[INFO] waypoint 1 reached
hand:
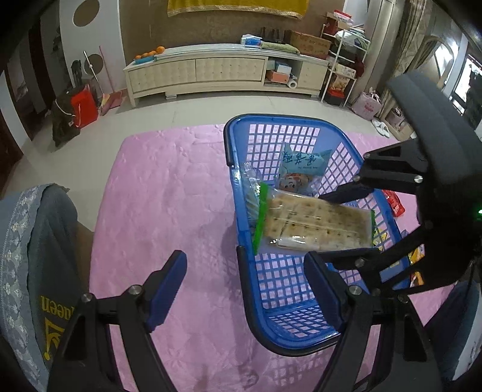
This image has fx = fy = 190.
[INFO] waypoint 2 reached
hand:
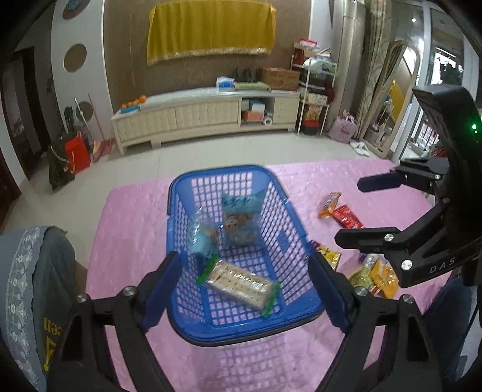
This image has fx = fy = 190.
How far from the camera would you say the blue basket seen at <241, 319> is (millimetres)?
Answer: 254mm
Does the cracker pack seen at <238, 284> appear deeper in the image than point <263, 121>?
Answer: nope
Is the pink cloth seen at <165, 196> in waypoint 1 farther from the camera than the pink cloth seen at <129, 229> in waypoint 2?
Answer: nope
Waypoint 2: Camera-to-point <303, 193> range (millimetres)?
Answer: 474mm
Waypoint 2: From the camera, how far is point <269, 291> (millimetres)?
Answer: 281mm
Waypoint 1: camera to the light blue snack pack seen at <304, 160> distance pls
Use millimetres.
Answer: 252mm
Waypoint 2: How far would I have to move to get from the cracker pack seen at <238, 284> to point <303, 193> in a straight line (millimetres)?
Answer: 298mm
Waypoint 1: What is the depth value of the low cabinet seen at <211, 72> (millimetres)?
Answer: 1152mm
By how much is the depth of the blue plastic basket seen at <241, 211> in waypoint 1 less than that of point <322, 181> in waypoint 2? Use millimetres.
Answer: 367mm
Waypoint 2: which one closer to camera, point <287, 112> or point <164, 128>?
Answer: point <164, 128>
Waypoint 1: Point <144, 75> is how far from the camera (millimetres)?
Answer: 1008mm
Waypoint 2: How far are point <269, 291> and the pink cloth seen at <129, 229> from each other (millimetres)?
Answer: 327mm
